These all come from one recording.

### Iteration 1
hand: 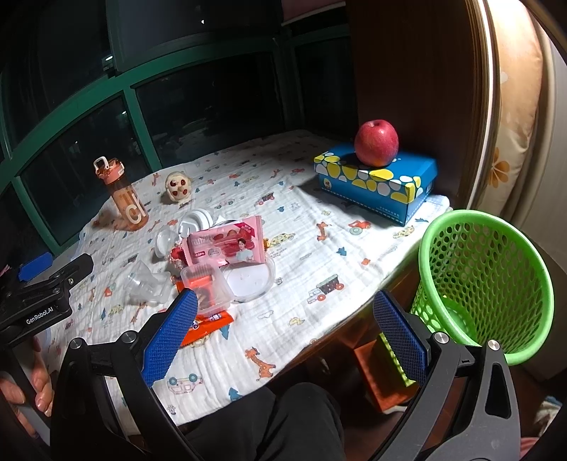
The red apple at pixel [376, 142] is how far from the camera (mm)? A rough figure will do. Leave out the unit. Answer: 327
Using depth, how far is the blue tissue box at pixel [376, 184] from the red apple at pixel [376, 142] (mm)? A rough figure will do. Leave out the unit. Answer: 74
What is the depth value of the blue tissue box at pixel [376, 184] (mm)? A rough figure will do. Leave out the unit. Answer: 350
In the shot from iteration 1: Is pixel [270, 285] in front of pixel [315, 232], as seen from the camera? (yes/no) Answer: Yes
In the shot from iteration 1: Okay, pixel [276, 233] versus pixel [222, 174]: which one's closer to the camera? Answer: pixel [276, 233]

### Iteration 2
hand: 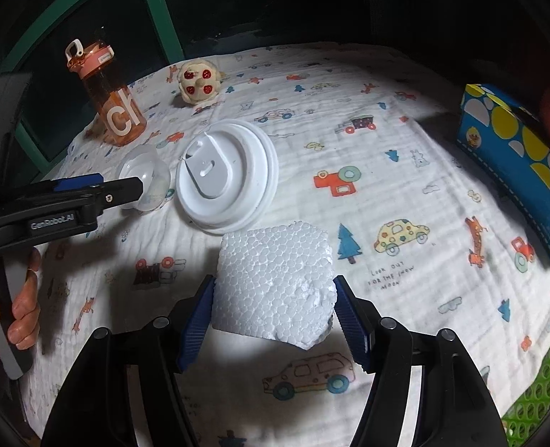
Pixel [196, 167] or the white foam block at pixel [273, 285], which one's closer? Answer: white foam block at pixel [273, 285]

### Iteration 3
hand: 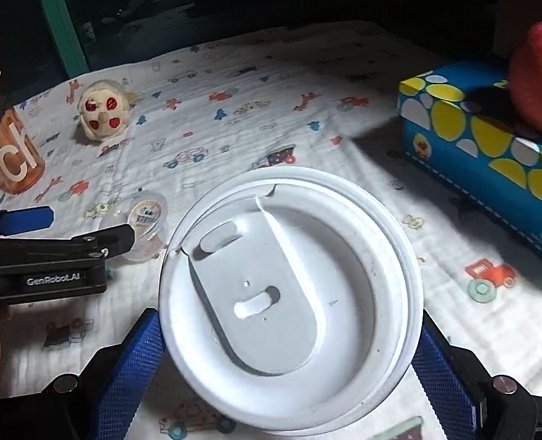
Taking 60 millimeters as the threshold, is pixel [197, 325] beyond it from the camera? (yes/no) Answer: Yes
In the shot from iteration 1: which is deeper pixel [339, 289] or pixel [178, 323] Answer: pixel [339, 289]
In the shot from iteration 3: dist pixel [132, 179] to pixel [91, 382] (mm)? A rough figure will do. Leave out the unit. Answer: 340
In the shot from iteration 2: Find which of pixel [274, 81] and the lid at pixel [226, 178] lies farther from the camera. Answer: pixel [274, 81]
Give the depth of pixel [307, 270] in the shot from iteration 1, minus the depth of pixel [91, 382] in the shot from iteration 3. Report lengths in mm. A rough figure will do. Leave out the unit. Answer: 255
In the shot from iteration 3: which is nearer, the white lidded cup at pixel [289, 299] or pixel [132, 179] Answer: white lidded cup at pixel [289, 299]
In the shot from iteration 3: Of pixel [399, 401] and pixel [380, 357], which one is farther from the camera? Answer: pixel [399, 401]
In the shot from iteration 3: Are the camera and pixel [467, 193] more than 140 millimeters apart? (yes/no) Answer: Yes
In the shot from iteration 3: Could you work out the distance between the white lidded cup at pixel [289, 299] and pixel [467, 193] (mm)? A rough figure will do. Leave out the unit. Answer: 242
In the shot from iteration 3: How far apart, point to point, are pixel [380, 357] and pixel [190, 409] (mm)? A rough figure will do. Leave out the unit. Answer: 158
